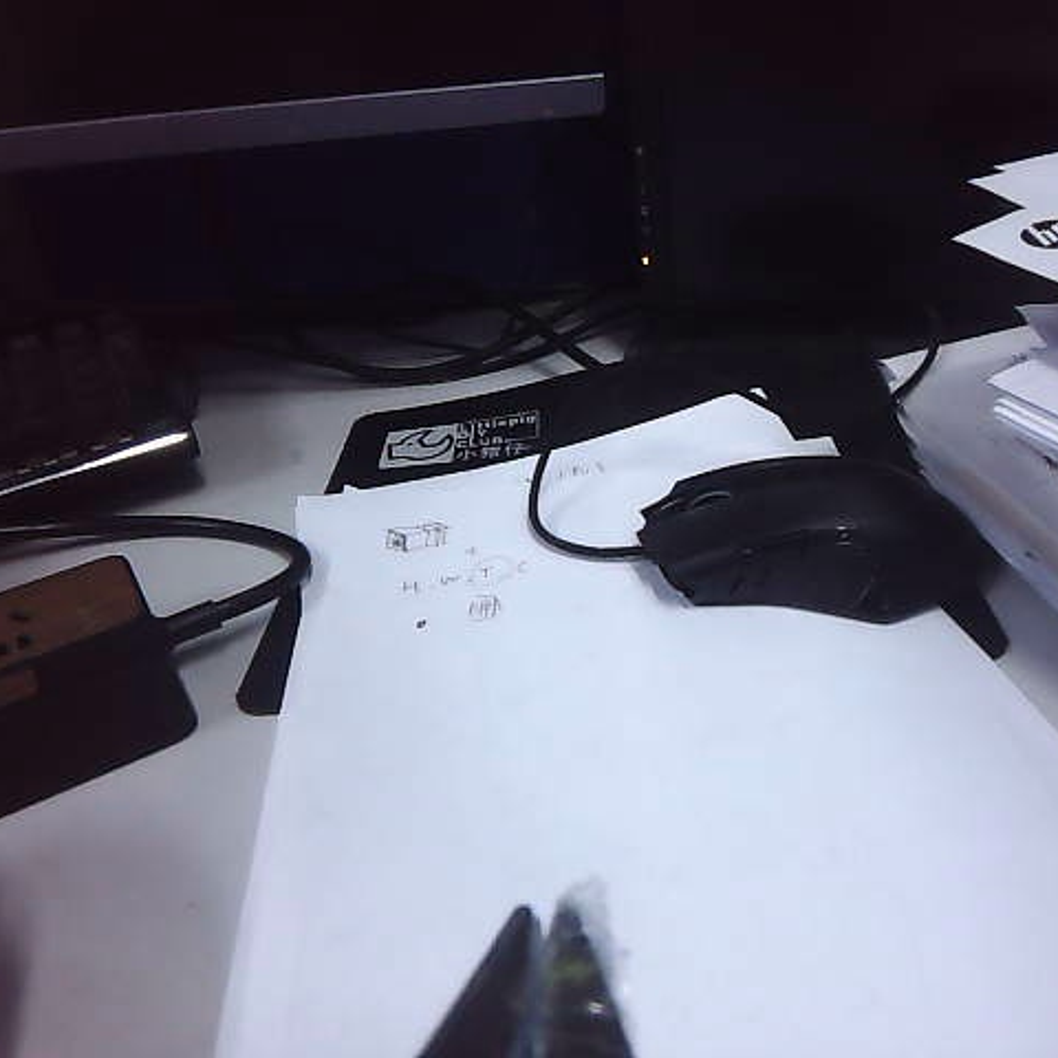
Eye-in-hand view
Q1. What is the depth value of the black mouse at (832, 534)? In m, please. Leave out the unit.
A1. 0.342

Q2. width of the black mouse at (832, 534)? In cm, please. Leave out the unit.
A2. 5.6

